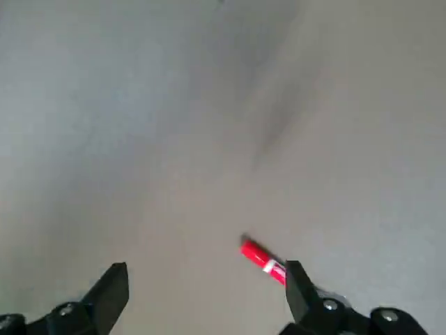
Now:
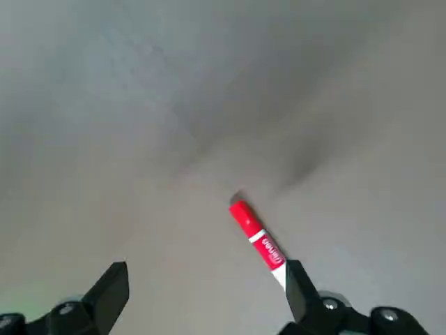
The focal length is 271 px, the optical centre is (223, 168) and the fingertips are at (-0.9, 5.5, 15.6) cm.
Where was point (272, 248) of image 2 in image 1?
[283, 272]
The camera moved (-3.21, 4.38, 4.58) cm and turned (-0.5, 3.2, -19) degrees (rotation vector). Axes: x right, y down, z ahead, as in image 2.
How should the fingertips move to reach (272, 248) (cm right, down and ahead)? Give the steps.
In image 1: (283, 272)
Lens distortion: small
Corrected for the turn = (283, 272) rotated by (0.5, -3.2, 19) degrees = (231, 280)
Shift in x = 231 - 272 = -41 px
Pixels from centre = 231 - 223 = 8 px
Depth = (focal length × move right - pixels from centre × move ahead) / shift = (271 × (-3.21) - 8 × 4.58) / (-41) = (-869.91 - 36.64) / (-41) = -906.55 / (-41) = 22.1 cm
Right of the camera = (x - centre x) × depth / focal length = (272 - 223) × 22.1 / 271 = 4.0 cm
Down from the camera = (y - centre y) × depth / focal length = (248 - 168) × 22.1 / 271 = 6.5 cm
Offset = (right, down, depth) - fingertips = (4.0, 6.5, 22.1) - (-0.9, 5.5, 15.6) = (4.9, 1.0, 6.5) cm
Between the fingers? no
